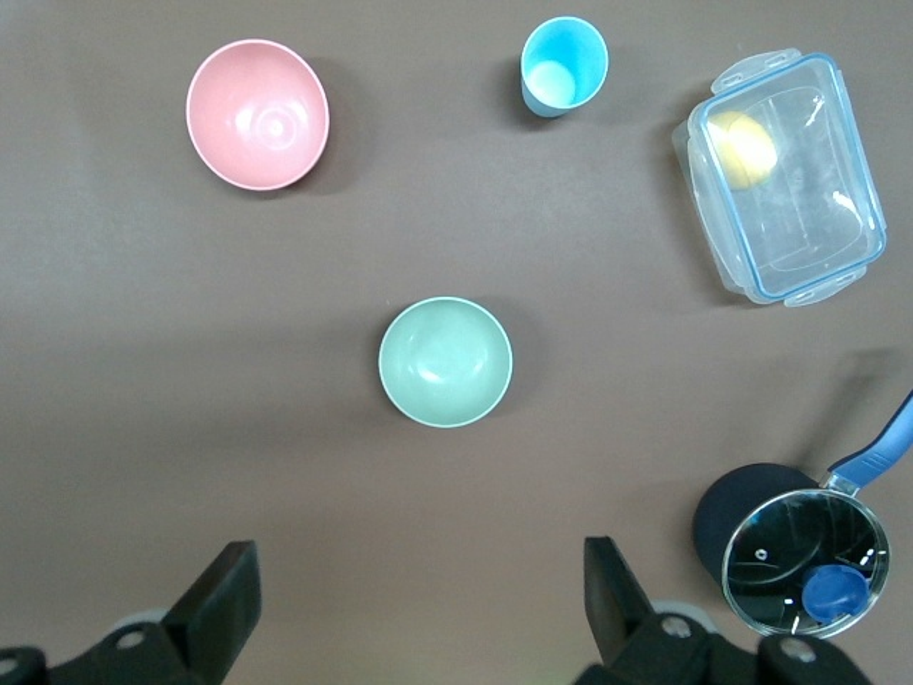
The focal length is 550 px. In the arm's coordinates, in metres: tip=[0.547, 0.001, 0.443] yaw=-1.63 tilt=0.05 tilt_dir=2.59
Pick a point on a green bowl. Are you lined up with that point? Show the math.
Green bowl: at (445, 348)
Where the gripper would land: (455, 335)
Gap right in the picture ≈ -0.011 m
Gap up in the picture ≈ -0.015 m
Picture right, in the arm's axes = (cos(yaw), sin(yaw)) = (cos(-1.63), sin(-1.63)) = (-0.059, -0.998)
Picture up, in the arm's axes = (-sin(yaw), cos(yaw)) = (0.998, -0.059)
Move = gap right * picture right + gap up * picture up = -0.011 * (-0.059, -0.998) + (-0.015) * (0.998, -0.059) = (-0.014, 0.012) m
Target = tip + move = (0.547, 0.001) + (-0.014, 0.012) = (0.533, 0.013) m
Distance to move = sqrt((-0.014)^2 + 0.012^2) = 0.018 m
Lined up (within 0.02 m)? 0.018 < 0.02, so yes
